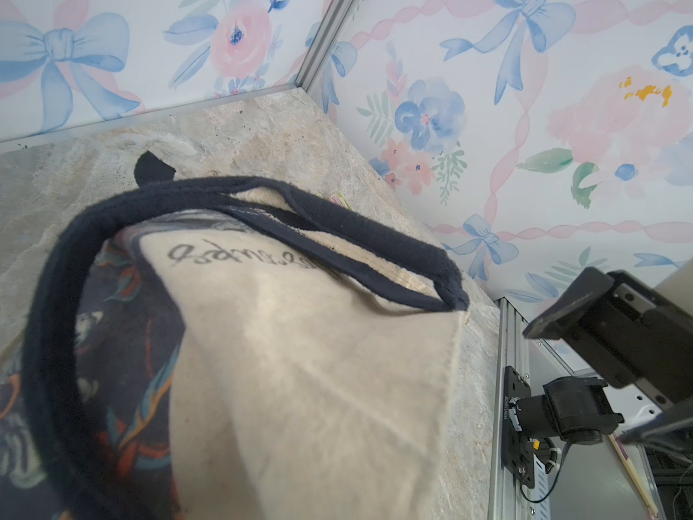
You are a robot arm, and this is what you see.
Question: Point <647, 329> and point <595, 230>: which one is nearer to the camera?
Options: point <647, 329> | point <595, 230>
Answer: point <647, 329>

Question: Find the real distance, not the image one, between point <54, 185> and point <34, 43>.
Options: 7 cm | 12 cm | 21 cm
Answer: 12 cm

Question: Find the distance between point <54, 185> and the camera.
Options: 18 cm | 28 cm
Answer: 28 cm

Question: Along the optical axis, what's the offset from point <238, 27> to point <523, 199>?
Options: 20 cm | 41 cm
Answer: 20 cm

Question: In three-dimensional space, how far apart are point <595, 230> and point <523, 199>?
Options: 15 cm | 22 cm
Answer: 15 cm

